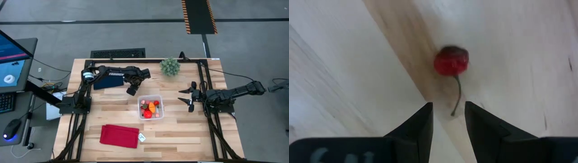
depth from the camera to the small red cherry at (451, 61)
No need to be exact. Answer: ~4 inches
